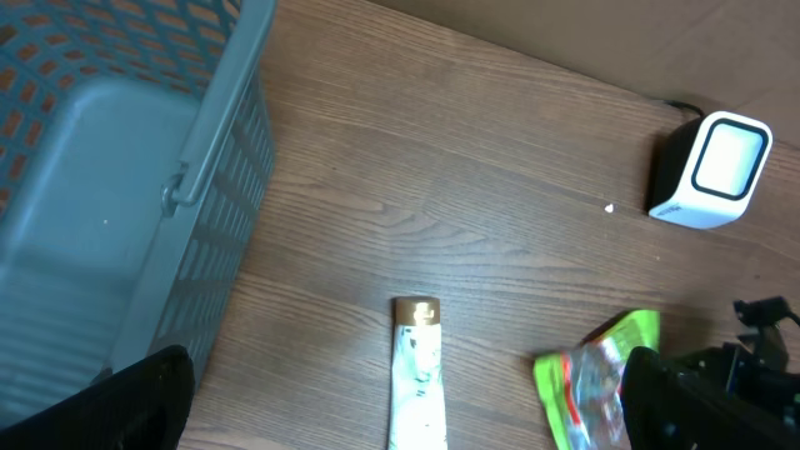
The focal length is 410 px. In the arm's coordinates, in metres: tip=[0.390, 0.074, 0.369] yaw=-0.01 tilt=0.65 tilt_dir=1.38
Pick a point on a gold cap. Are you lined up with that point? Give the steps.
Gold cap: pixel (415, 310)
Where the gripper would land if it went straight down: (354, 314)
Offset right in the picture ≈ 0.062 m
Offset up in the picture ≈ 0.006 m
Picture right, in the arm's axes = (cos(yaw), sin(yaw)) = (cos(-0.01), sin(-0.01)) = (1.000, -0.010)
Picture up, in the arm's axes = (-sin(yaw), cos(yaw)) = (0.010, 1.000)
Move = offset right × picture right + offset up × picture up = 0.062 × (1.000, -0.010) + 0.006 × (0.010, 1.000) = (0.062, 0.005) m
Goal = tip + move = (0.390, 0.074) + (0.062, 0.005) = (0.452, 0.079) m
Length of the move = √(0.062² + 0.005²) = 0.062 m
Lined up (within 0.02 m)? 0.062 ≥ 0.02, so no
